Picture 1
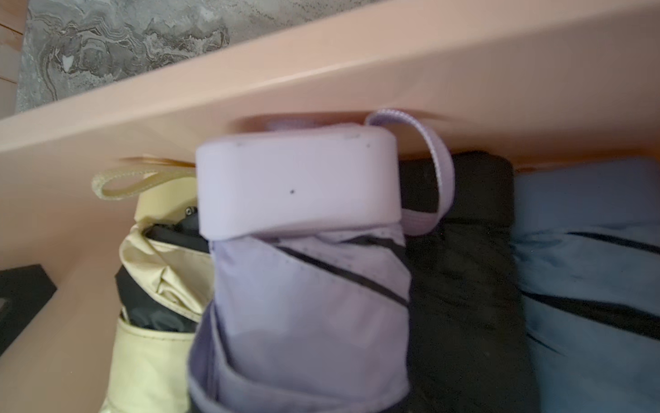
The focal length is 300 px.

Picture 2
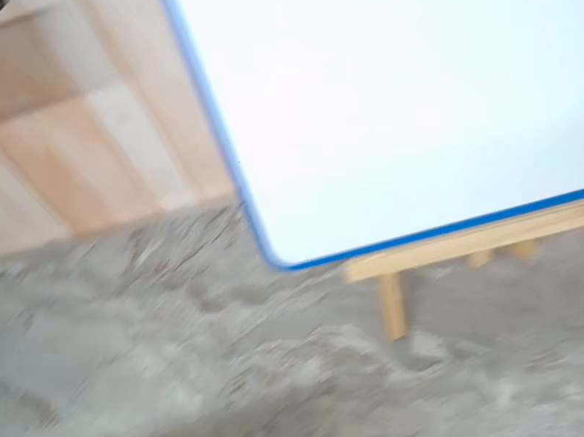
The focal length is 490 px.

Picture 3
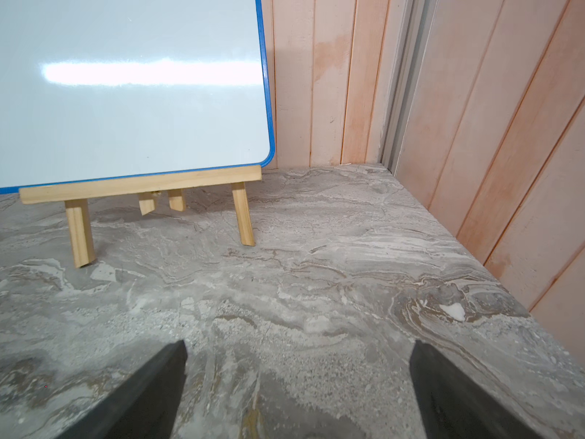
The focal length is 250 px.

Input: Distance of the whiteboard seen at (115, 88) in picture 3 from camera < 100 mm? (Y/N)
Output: N
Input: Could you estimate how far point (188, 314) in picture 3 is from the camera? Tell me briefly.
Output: Roughly 233 mm.
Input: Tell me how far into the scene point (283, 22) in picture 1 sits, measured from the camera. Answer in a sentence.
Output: That's 236 mm.
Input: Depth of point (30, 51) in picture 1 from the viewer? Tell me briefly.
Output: Around 367 mm.
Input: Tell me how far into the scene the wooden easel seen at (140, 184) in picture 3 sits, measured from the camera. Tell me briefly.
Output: Roughly 248 mm from the viewpoint.
